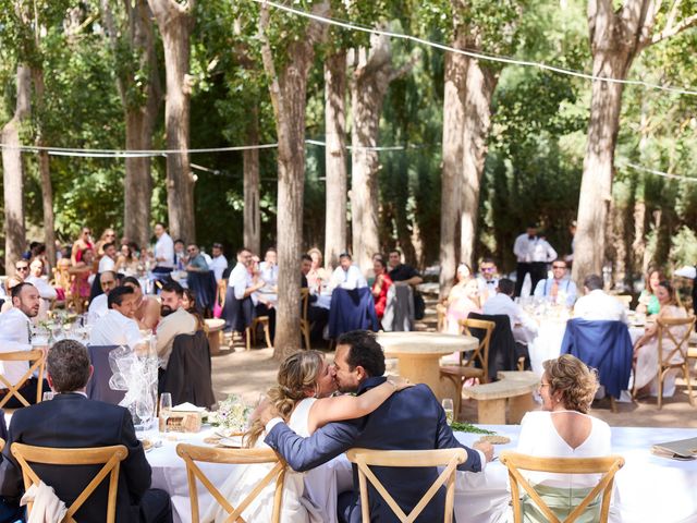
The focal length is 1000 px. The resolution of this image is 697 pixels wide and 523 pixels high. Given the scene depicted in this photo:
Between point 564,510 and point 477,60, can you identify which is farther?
point 477,60

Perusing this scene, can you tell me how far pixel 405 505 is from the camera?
4.02m

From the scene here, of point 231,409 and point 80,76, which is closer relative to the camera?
point 231,409

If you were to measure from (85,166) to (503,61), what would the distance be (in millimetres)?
15851

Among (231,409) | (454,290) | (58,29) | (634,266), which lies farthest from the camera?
(58,29)

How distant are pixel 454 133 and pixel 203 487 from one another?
12.5 m

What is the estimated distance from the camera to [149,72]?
19484 millimetres

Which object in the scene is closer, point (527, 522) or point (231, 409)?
point (527, 522)

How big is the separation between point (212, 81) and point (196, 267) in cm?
1050

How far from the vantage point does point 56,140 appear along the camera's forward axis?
22.0 metres

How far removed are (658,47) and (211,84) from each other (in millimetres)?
9293

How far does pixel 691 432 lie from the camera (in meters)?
5.31

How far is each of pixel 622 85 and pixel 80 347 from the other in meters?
10.7

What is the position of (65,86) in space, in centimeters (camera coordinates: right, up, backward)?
(-651, 403, -2311)

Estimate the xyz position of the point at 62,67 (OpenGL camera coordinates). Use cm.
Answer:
(-683, 465, -2397)

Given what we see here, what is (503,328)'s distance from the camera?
911 centimetres

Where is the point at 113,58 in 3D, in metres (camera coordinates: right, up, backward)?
(-4.68, 4.05, -19.98)

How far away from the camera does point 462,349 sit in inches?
319

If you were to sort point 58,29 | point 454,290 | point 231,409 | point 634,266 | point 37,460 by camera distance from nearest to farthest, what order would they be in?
point 37,460, point 231,409, point 454,290, point 634,266, point 58,29

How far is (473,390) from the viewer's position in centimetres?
716

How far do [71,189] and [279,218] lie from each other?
1762 centimetres

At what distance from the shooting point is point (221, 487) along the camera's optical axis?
14.2 ft

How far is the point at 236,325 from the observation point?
1310cm
